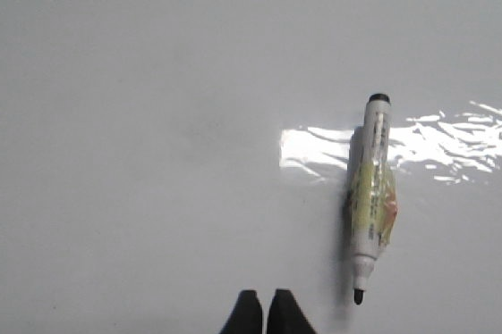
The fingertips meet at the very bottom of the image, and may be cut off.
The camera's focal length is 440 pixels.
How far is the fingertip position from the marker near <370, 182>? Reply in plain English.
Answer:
From the fingertips, the distance to the marker near <370, 182> comes to 15.6 centimeters.
